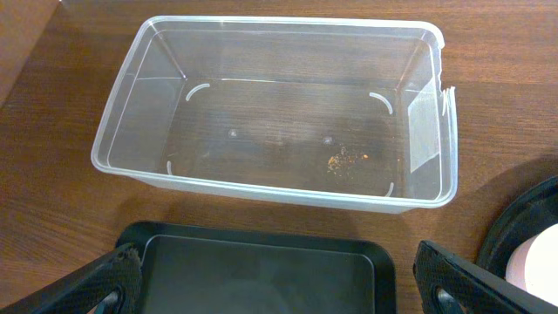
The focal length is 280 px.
**How far is the spot at (463, 62) from where the picture was taken?
Options: 37.0 cm | 22.1 cm**
37.0 cm

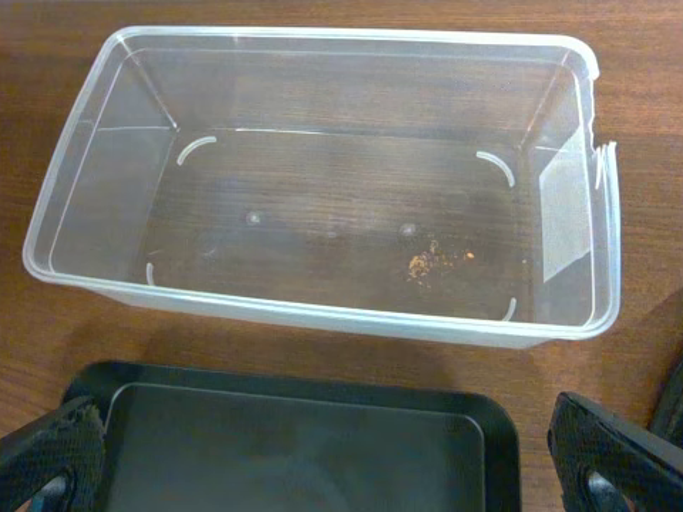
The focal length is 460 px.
**How far is the spot at (111, 138) from where the picture was taken?
Options: 21.8 cm | 31.7 cm**
31.7 cm

